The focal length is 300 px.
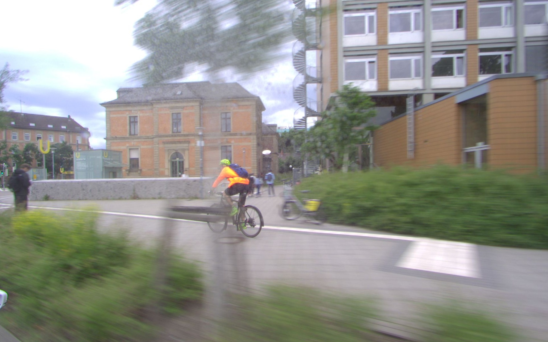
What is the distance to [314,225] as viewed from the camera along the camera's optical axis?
807 centimetres

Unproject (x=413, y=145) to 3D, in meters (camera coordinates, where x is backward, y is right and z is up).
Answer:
(-18.30, 8.52, 1.48)

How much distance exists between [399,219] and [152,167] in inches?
1437

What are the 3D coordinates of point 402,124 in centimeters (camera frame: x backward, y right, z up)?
(-2025, 868, 301)

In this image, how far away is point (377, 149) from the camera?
976 inches

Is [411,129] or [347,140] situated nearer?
[347,140]

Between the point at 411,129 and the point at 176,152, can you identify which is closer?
the point at 411,129

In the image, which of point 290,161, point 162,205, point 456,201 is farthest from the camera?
point 290,161

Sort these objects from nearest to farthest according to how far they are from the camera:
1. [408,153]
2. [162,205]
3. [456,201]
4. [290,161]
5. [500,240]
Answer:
1. [500,240]
2. [456,201]
3. [162,205]
4. [408,153]
5. [290,161]

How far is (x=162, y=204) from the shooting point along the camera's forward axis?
14631 millimetres

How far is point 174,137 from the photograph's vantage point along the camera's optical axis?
37024 mm

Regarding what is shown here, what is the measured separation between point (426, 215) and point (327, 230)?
2.21 meters

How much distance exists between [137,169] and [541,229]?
39.9 m

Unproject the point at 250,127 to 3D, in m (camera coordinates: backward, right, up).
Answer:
(-37.00, -3.04, 5.26)

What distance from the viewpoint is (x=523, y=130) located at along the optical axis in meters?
11.9

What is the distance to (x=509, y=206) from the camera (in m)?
5.61

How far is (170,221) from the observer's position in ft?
30.3

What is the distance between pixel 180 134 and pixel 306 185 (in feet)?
96.7

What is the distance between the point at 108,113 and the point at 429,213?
137 ft

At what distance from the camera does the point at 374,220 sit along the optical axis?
7.21m

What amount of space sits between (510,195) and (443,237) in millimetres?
1499

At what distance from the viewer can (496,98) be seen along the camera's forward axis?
1212 cm

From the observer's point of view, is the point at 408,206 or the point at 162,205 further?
the point at 162,205
